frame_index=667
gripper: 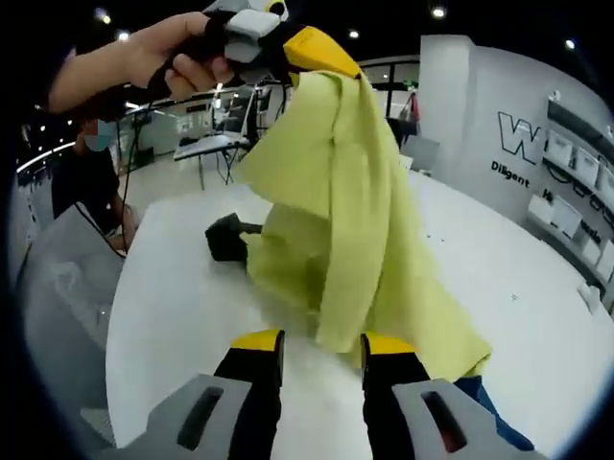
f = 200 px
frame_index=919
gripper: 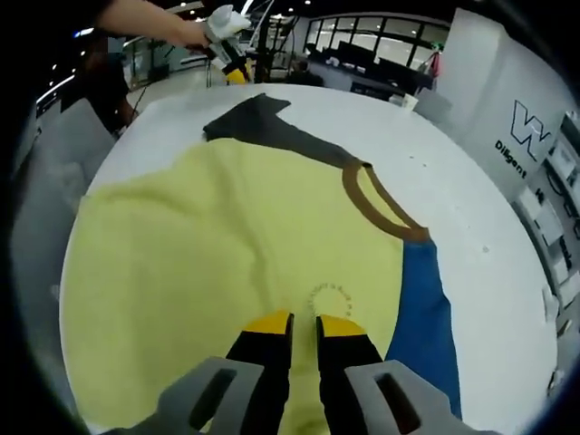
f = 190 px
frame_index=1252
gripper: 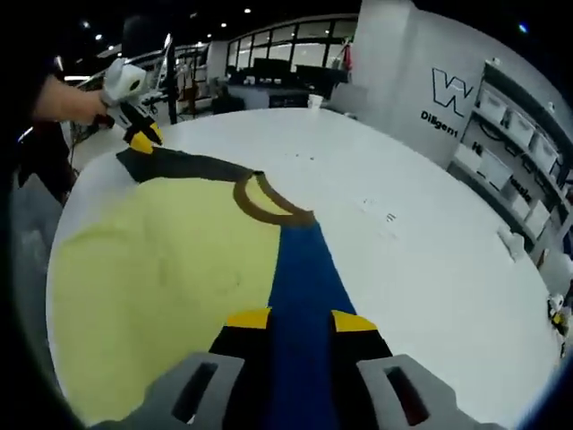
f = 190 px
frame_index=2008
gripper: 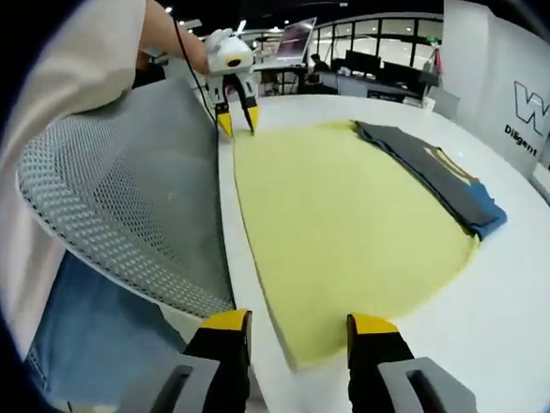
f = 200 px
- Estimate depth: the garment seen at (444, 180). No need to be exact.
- 9 inches
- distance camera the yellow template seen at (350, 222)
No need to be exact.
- 7 inches
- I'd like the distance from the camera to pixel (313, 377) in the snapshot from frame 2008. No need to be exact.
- 3 inches
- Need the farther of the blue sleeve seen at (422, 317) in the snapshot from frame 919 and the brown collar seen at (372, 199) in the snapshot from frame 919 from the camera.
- the brown collar
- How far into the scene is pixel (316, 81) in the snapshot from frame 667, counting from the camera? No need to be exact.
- 4 inches
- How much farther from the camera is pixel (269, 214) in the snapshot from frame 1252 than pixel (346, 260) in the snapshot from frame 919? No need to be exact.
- 3 inches
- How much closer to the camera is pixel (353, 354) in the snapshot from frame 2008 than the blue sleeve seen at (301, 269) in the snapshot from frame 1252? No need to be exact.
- 5 inches
